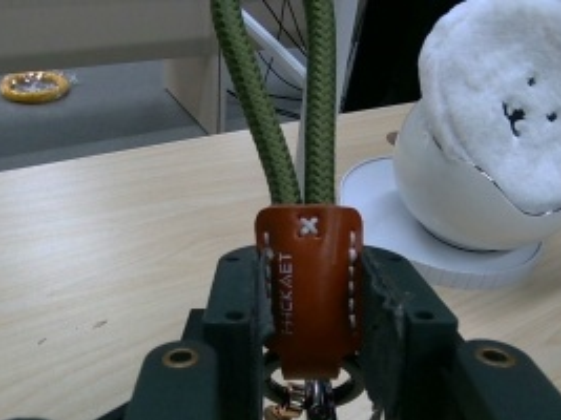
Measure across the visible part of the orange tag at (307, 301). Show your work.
Actual span ≈ 3.6 cm
Edge pixels: (307, 206), (307, 379)
Span in pixels = 379 - 206 = 173 px
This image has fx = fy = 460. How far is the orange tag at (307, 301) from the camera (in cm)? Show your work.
Depth = focal length × actual span / span in pixels = 460 × 3.6 / 173 = 9.6 cm
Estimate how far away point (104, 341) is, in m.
0.27
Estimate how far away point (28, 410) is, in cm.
22.9
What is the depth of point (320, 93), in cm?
10.2
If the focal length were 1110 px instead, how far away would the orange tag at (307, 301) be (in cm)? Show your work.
Depth = focal length × actual span / span in pixels = 1110 × 3.6 / 173 = 23.1 cm
